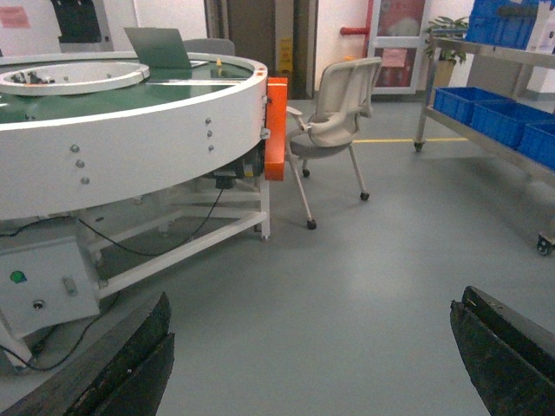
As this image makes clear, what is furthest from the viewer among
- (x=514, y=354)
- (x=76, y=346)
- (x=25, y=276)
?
(x=76, y=346)

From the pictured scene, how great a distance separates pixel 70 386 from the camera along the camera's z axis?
0.067 m

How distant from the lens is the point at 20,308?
1.078 meters

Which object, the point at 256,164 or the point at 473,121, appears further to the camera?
the point at 473,121

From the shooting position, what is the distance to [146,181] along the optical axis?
1024 millimetres

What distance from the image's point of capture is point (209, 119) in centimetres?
110.3

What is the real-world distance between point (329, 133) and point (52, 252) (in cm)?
133.2

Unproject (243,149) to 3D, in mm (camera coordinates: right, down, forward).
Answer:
(-160, -254, 1310)

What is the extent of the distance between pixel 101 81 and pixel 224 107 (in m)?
0.566

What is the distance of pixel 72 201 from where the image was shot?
93.7 centimetres

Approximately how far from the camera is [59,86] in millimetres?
1282

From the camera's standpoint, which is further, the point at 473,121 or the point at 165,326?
the point at 473,121

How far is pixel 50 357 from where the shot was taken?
4.125ft

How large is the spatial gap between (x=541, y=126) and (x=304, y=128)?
53.41 inches

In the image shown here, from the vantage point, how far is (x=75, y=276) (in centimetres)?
111.3

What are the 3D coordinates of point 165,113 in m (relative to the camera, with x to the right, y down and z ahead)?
(-0.339, -0.291, 0.981)

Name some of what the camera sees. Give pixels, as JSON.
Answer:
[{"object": "laptop", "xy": [160, 48]}]

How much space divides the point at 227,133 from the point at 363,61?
0.852 m
